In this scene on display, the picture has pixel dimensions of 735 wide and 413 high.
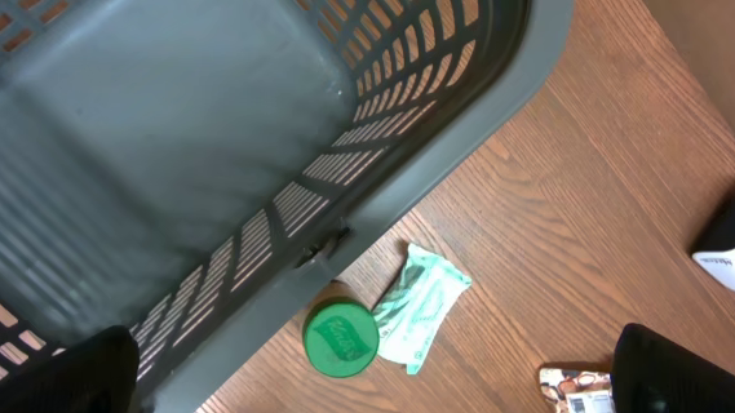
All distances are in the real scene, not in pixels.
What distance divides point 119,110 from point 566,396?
1.866ft

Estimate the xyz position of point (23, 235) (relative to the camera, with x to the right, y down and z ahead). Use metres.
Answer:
(-0.316, 0.027, 0.378)

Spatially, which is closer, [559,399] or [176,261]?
[176,261]

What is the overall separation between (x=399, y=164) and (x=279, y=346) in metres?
0.329

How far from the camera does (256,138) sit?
41.4 cm

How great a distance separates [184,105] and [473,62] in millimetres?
304

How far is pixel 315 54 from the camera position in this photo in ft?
1.375

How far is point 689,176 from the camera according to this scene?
525 mm

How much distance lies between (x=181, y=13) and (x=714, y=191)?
25.79 inches

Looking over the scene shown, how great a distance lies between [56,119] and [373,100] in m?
0.293

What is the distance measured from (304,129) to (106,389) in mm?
360

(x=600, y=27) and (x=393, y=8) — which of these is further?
(x=600, y=27)

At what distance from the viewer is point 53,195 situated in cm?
38.1

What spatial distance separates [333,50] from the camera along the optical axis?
40.7 centimetres

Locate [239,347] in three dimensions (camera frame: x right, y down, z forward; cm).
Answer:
(-4.9, 5.4, 15.9)

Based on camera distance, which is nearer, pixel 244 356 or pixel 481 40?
pixel 244 356

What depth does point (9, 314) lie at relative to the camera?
378 millimetres

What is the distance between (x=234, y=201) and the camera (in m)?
0.412

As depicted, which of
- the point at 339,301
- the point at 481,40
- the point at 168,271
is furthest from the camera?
the point at 168,271

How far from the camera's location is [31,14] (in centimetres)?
33.7

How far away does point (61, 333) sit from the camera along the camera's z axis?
388 millimetres

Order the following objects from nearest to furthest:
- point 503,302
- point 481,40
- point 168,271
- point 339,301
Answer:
point 481,40 < point 339,301 < point 168,271 < point 503,302

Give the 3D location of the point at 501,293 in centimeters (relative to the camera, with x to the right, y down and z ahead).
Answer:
(15.3, 9.9, 48.1)
